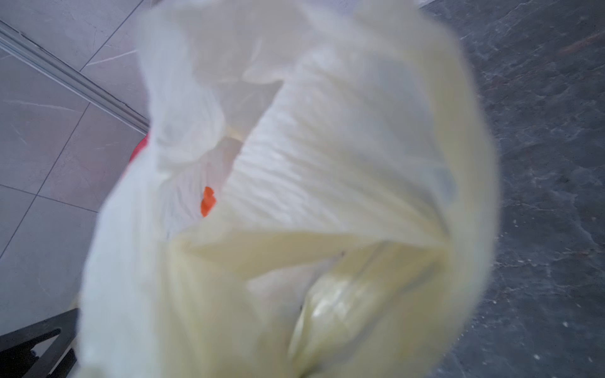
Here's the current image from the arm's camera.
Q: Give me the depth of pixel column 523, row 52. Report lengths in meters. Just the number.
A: 0.240
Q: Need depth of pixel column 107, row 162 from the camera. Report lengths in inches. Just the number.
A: 24.3
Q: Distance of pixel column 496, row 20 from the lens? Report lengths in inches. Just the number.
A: 10.6
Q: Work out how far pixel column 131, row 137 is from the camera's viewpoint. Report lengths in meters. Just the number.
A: 0.680
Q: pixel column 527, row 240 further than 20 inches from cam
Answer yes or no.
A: No.
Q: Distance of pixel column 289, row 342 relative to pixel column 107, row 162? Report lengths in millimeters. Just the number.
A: 772
